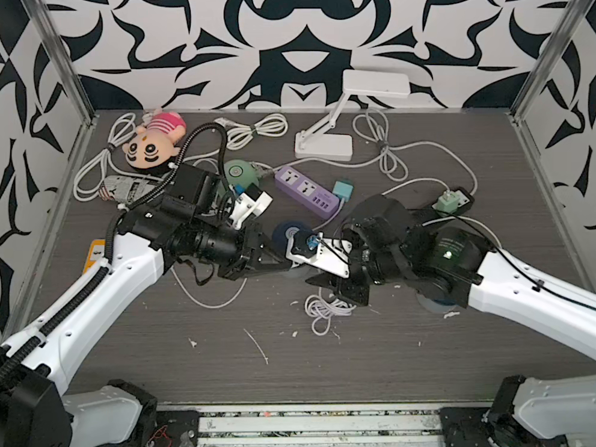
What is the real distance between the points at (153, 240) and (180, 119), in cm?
61.8
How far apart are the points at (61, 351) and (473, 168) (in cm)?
96.3
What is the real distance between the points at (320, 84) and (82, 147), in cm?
65.1
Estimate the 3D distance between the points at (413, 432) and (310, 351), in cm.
21.3
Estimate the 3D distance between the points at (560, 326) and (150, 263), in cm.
44.4
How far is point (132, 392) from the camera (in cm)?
66.1
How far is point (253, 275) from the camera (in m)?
0.686
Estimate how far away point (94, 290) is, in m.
0.484
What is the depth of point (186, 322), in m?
0.882
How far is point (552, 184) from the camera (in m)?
1.134
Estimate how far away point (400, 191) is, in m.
0.884
